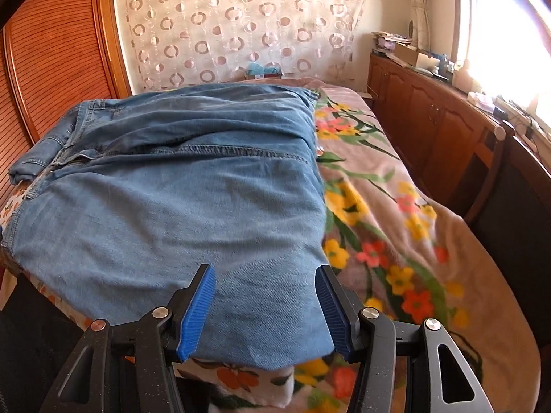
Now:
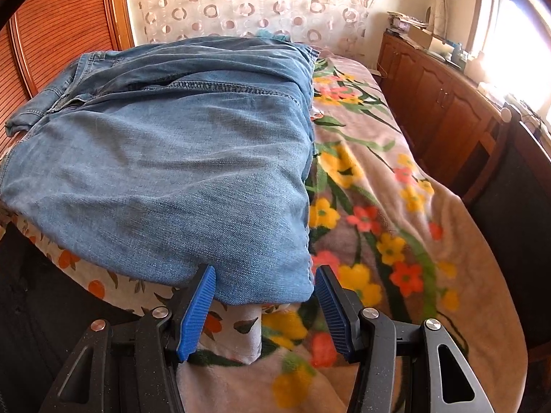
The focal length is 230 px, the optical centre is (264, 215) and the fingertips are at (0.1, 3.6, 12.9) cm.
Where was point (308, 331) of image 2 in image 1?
[329, 367]
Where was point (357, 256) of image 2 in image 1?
[369, 291]
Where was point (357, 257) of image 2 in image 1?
[368, 292]
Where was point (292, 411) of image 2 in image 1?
out of view
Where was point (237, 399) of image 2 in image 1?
out of view
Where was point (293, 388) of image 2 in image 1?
out of view
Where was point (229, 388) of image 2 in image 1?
out of view
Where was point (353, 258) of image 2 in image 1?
[365, 293]
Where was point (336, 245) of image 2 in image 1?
[348, 283]
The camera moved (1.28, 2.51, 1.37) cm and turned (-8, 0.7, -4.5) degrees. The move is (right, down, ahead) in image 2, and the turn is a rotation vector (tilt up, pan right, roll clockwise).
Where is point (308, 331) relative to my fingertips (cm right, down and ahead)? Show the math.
Same point in image 1: (329, 367)
Lens distortion: too large to triangulate
Depth ≈ 25.9 cm
Right of the camera ≈ 5.4 cm
Down from the camera ≈ 14.7 cm
From the fingertips = (right, down, depth) - fingertips = (5.4, 14.7, 25.9) - (0.1, 3.6, 12.9) = (5.3, 11.1, 13.0) cm
Between the fingers? no
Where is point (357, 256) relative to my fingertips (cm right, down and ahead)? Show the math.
Same point in image 1: (369, 291)
Lens distortion: too large to triangulate
Depth ≈ 33.0 cm
Right of the camera ≈ 14.4 cm
Down from the camera ≈ 6.3 cm
From the fingertips = (right, down, depth) - fingertips = (14.4, 6.3, 33.0) - (0.1, 3.6, 12.9) = (14.3, 2.7, 20.1) cm
Between the fingers? no
